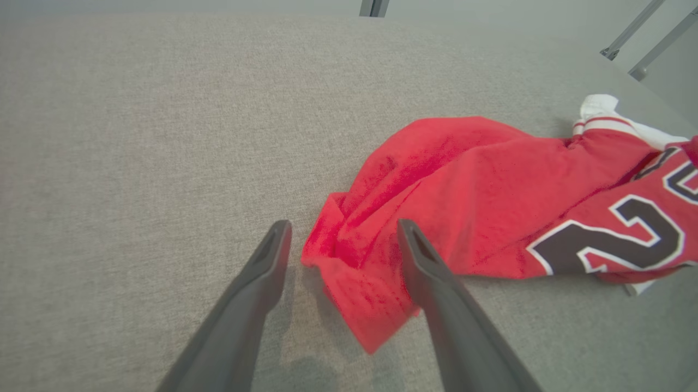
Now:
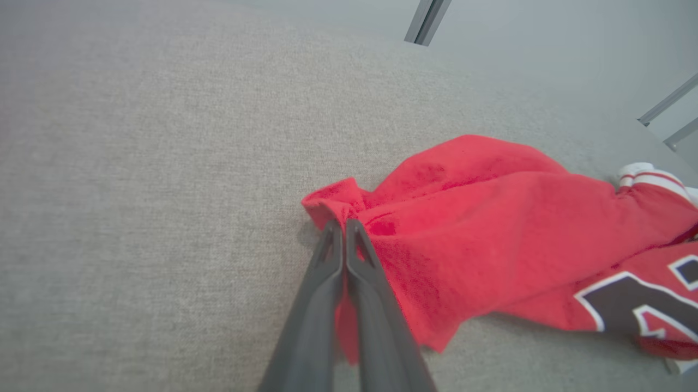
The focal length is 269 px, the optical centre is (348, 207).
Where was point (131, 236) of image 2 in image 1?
[136, 269]
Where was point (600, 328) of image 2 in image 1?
[549, 272]
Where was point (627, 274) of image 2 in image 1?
[571, 222]
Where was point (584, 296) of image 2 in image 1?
[534, 247]
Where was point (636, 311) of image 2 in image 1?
[579, 253]
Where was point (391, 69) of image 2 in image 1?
[345, 55]
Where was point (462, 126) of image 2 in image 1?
[420, 101]
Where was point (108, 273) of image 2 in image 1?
[124, 304]
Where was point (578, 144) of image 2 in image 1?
[537, 95]
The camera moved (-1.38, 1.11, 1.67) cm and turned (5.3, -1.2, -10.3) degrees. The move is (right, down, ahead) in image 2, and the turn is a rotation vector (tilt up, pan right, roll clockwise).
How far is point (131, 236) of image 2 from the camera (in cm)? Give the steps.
In image 1: (136, 269)
Lens distortion: small
Without the rotation = (136, 269) rotated by (-5.3, 1.2, 10.3) degrees = (131, 255)
Shift in y = 255 − 236 = 19 px
Pixels from centre = 255 − 207 = 48 px
Depth = (focal length × move down − pixels from centre × move ahead) ÷ shift = (269 × 1.11 − 48 × 1.67) ÷ 19 = (298.59 − 80.16) ÷ 19 = 218.43 ÷ 19 = 11.5 cm
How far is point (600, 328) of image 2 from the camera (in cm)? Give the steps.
In image 1: (549, 272)
Lens distortion: too large to triangulate
Depth by eye ≈ 11.7 cm
